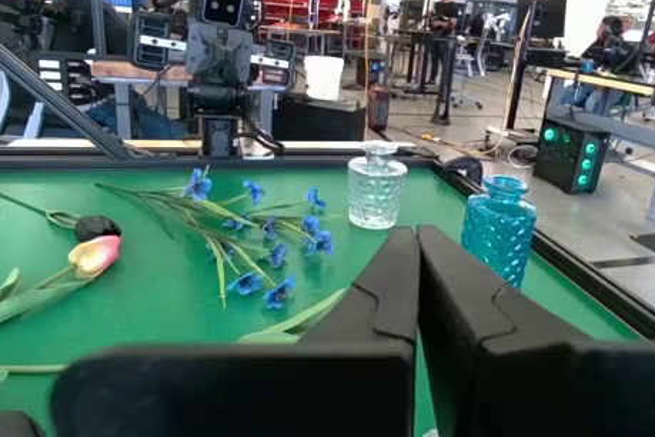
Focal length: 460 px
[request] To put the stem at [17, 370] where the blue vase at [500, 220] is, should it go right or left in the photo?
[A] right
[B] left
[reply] [A]
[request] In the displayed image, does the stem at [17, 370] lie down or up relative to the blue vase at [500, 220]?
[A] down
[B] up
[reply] [A]
